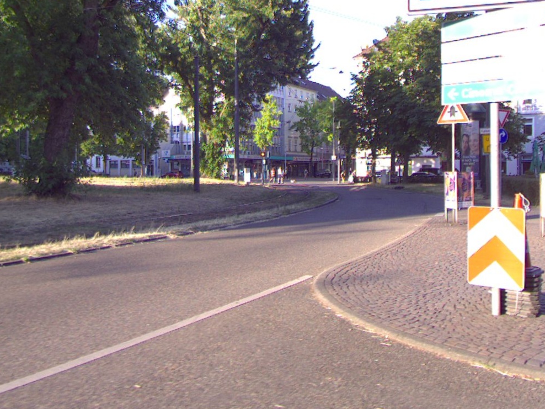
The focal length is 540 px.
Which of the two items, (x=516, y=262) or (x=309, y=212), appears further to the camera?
(x=309, y=212)

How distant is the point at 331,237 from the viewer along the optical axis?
437 inches

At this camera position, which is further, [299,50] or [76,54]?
[299,50]

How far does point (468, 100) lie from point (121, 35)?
582 inches

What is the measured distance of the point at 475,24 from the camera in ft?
18.6

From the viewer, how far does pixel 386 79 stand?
4526 centimetres

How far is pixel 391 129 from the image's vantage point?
4757 centimetres

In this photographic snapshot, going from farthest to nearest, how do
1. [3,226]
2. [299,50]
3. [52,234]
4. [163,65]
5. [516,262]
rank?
[299,50] → [163,65] → [3,226] → [52,234] → [516,262]

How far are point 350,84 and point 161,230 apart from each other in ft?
151

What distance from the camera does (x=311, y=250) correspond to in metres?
9.43

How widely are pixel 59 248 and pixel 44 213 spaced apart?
18.9 feet

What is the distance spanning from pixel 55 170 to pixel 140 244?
9.03 m

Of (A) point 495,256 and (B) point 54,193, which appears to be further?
(B) point 54,193

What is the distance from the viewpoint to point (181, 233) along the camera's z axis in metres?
12.0

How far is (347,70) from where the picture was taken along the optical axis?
55163mm

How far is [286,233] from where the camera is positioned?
38.3ft

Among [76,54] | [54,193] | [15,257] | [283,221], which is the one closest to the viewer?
[15,257]

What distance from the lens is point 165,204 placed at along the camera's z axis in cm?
1896

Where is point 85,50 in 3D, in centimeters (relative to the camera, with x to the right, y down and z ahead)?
(-617, -486, 1718)

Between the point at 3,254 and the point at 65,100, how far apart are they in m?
10.7

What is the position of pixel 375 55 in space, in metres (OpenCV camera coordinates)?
(8.33, -11.60, 44.02)

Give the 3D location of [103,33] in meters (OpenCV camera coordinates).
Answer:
(-5.66, -5.46, 17.44)

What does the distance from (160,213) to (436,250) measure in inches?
362
